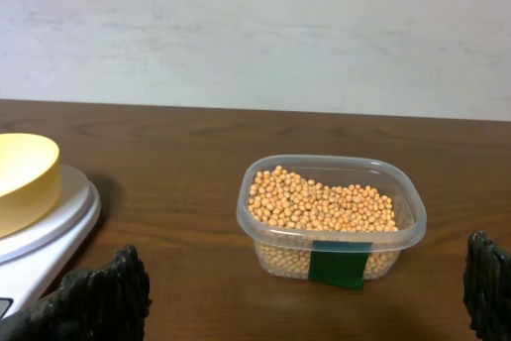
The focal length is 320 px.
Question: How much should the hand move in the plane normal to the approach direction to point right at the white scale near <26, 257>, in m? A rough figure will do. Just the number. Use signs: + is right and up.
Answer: -0.23, -0.11

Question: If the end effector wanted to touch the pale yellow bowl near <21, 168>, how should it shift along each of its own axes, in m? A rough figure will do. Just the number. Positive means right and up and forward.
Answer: -0.27, -0.07, 0.21

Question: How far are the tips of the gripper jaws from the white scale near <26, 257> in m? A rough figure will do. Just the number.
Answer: 0.29

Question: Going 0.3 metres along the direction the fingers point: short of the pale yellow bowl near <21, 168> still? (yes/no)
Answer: no

